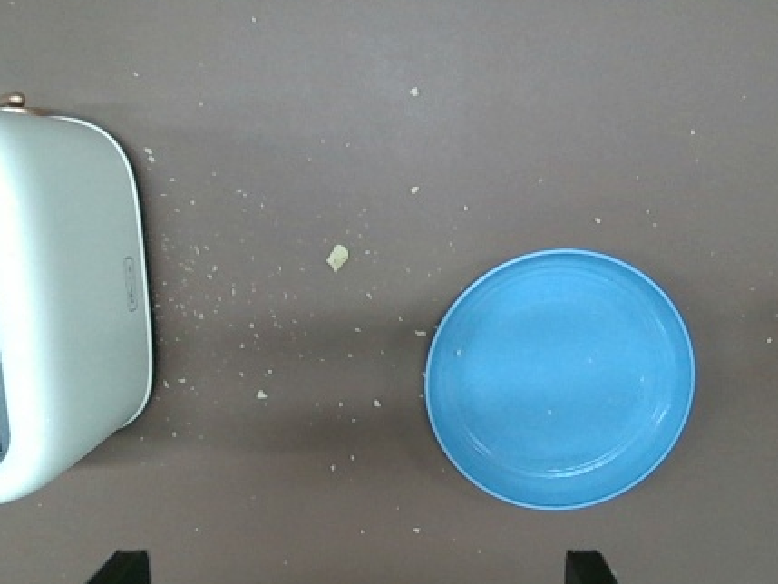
If this photo were flipped left-to-right, on which side would the white toaster appear, right or left? Answer: right
If every pixel's y were replaced by height minus y, which side would the blue plate seen at (563, 356) land on, right or left? Answer: right
